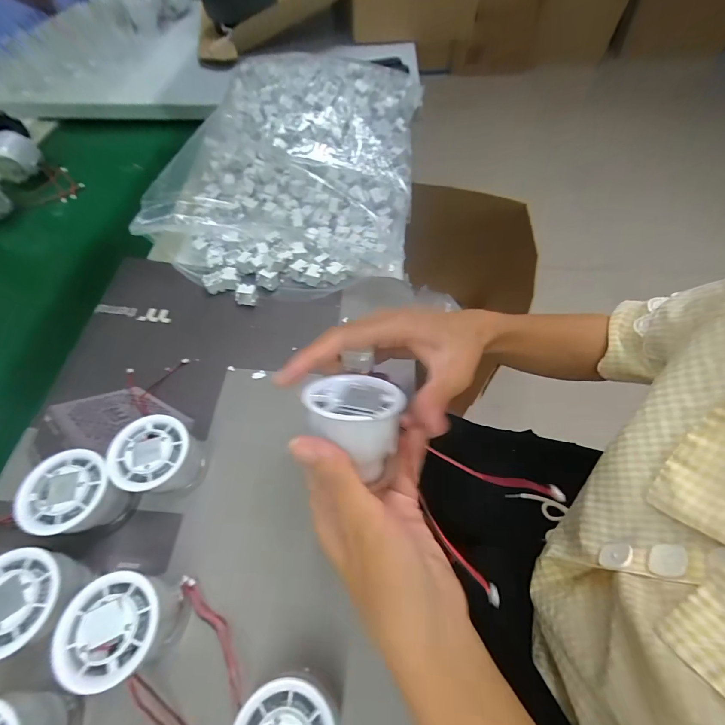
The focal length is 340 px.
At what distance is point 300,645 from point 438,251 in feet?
3.73

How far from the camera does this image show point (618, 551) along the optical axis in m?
0.24

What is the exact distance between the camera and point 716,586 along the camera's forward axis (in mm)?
180

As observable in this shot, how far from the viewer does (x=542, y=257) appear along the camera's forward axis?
1.50m

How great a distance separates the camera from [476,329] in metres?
0.27

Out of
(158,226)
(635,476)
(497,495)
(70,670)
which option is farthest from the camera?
(497,495)

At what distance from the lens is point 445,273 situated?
126.7 cm

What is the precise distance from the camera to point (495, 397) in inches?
23.84

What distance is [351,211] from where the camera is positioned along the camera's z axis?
0.45m

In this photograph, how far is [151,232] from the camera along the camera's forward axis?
1.261ft

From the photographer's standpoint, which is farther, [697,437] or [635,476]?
[635,476]

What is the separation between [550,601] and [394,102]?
63.2 cm

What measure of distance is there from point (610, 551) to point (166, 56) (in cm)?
125.1

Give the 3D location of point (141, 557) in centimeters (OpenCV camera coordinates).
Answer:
(-17.7, 15.6, 26.9)

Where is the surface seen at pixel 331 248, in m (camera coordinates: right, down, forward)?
(-0.040, -0.146, 0.428)

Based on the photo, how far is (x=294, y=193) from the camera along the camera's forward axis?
1.526 ft

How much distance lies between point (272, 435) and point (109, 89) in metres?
0.93

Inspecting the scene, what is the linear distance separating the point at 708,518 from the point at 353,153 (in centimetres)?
50.3

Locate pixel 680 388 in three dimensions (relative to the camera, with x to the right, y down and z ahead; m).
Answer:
(0.237, 0.019, 0.249)

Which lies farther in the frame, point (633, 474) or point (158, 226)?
point (158, 226)

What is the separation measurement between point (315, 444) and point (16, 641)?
225 mm

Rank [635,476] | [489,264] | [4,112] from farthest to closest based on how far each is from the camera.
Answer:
[489,264]
[4,112]
[635,476]

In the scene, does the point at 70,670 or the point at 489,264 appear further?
the point at 489,264
